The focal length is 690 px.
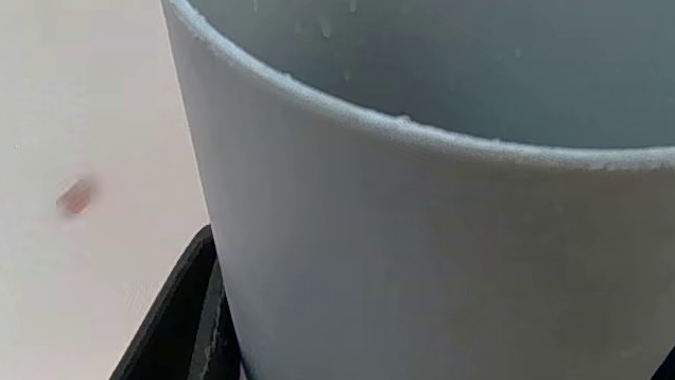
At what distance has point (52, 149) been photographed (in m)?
0.201

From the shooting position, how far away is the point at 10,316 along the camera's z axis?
0.228m

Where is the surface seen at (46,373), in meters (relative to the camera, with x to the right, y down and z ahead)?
(-0.101, 0.064, 0.240)

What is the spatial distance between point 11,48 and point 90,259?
0.222 ft

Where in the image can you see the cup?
(500, 225)

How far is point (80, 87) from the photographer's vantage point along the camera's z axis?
0.643 ft

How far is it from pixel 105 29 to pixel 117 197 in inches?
1.98

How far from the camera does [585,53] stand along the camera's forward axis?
0.352ft

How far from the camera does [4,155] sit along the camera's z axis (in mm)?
199

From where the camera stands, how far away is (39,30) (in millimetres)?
186

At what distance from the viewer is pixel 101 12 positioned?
0.621 ft

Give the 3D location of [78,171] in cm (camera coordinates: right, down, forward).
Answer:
(-7.5, -0.5, 20.7)

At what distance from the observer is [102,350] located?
23.8 cm
